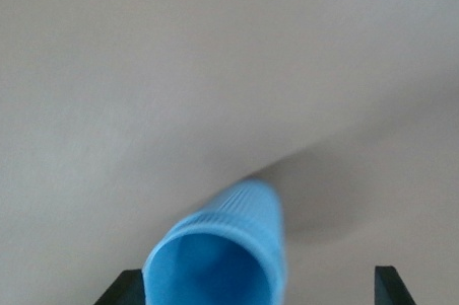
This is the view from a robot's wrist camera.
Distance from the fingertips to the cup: 11.3cm.
